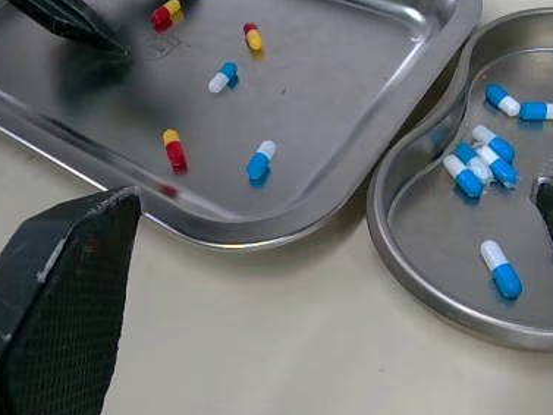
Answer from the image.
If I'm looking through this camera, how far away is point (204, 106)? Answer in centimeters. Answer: 28.6 cm or so.
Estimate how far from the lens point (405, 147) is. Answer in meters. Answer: 0.228 m from the camera.
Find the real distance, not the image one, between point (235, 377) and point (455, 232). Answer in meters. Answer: The distance is about 0.098 m.
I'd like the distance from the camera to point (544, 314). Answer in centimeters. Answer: Somewhere near 19.5 cm.
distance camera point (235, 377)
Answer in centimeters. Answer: 19.7 cm or so.
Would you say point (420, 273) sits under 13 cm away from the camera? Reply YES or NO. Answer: NO
